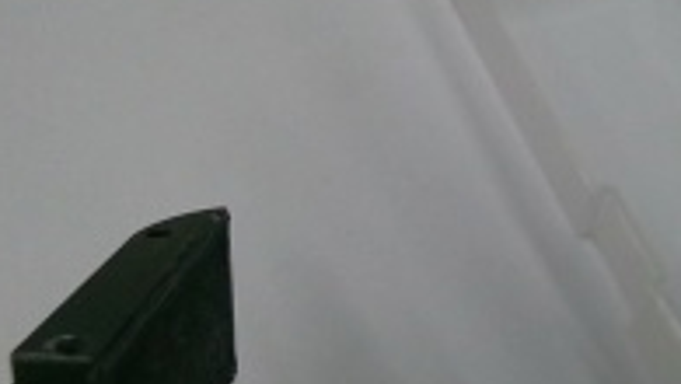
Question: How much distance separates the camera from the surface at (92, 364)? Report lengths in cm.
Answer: 6.6 centimetres

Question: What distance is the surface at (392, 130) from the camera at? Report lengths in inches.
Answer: 7.2 inches

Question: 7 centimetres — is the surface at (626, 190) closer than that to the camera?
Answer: no

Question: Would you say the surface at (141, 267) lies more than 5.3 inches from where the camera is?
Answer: no

